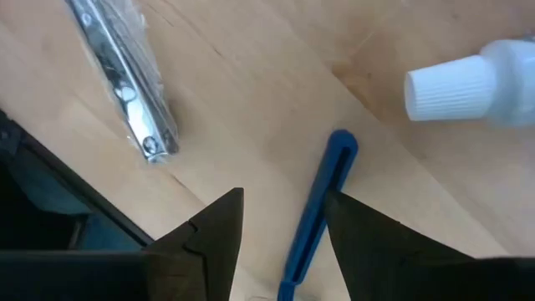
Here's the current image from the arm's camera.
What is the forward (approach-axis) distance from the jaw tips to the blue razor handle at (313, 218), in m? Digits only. 0.011
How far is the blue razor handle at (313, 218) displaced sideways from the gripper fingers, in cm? 1.2 right
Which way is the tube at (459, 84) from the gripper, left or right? right
